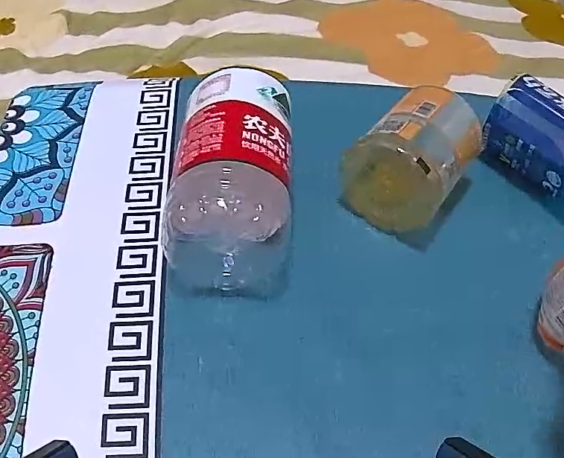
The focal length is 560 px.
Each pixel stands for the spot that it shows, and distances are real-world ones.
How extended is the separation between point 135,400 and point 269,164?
0.127m

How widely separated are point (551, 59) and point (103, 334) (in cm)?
87.8

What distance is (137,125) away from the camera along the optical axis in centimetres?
36.5

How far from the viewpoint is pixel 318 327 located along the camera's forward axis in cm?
27.2

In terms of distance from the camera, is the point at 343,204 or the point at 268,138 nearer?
the point at 268,138

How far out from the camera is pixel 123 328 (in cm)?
26.1

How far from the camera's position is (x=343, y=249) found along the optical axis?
0.306m

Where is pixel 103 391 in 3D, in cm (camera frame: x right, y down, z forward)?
(-8.2, 7.3, 23.9)

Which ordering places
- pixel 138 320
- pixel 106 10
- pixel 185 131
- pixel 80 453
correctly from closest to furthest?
pixel 80 453
pixel 138 320
pixel 185 131
pixel 106 10

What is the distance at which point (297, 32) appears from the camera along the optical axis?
820mm

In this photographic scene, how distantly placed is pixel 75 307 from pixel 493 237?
0.795ft

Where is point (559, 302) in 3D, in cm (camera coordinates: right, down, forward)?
(13.8, 3.2, 24.9)

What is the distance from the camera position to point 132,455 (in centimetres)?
22.0

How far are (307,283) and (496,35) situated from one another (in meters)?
0.796

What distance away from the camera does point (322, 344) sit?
0.265 m

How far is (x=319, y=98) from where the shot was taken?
402 mm

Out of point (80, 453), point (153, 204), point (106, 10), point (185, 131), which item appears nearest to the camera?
point (80, 453)

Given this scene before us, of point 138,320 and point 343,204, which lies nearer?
point 138,320

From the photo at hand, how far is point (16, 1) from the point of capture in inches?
34.96

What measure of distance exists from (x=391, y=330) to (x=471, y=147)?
4.83 inches

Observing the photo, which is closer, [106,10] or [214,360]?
[214,360]

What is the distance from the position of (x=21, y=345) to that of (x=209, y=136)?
0.458 ft

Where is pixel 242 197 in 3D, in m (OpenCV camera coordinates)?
(-0.018, -0.015, 0.261)
